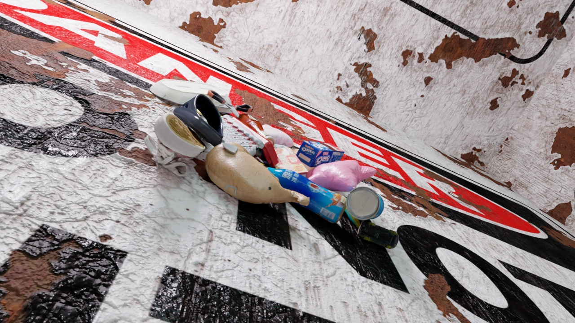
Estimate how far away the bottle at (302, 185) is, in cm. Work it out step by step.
Endpoints: (267, 169), (344, 207)
Actual size ≈ 19.1 cm
Size in pixels = √((344 − 267)² + (207 − 169)²) = 86 px
Focal length ≈ 410 px
Depth = focal length × actual size ÷ size in pixels = 410 × 19.1 ÷ 86 = 91.1 cm
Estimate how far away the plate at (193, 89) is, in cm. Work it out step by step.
Endpoints: (149, 89), (229, 98)
Actual size ≈ 24.8 cm
Size in pixels = √((229 − 149)² + (98 − 89)²) = 81 px
Depth = focal length × actual size ÷ size in pixels = 410 × 24.8 ÷ 81 = 125.5 cm
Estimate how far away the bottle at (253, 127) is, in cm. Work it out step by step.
Endpoints: (239, 114), (274, 139)
Actual size ≈ 11.9 cm
Size in pixels = √((274 − 239)² + (139 − 114)²) = 43 px
Depth = focal length × actual size ÷ size in pixels = 410 × 11.9 ÷ 43 = 113.5 cm
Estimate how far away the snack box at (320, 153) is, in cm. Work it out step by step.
Endpoints: (296, 152), (341, 158)
Actual size ≈ 12.9 cm
Size in pixels = √((341 − 296)² + (158 − 152)²) = 45 px
Depth = focal length × actual size ÷ size in pixels = 410 × 12.9 ÷ 45 = 117.5 cm
